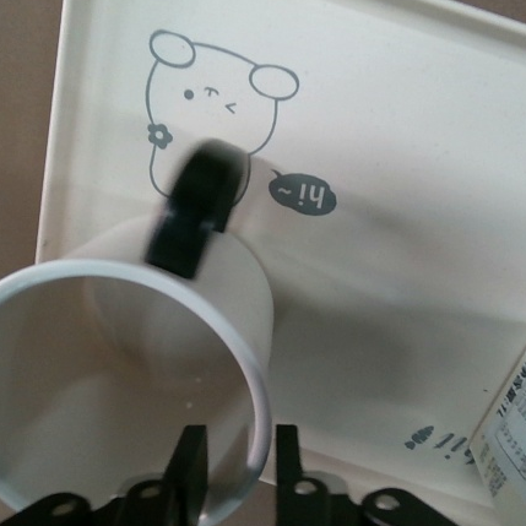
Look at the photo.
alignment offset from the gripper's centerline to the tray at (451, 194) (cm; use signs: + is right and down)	(8.3, -9.2)
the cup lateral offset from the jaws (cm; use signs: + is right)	-7.2
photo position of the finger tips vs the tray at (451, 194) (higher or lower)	lower
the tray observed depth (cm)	19.0
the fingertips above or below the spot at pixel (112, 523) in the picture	above
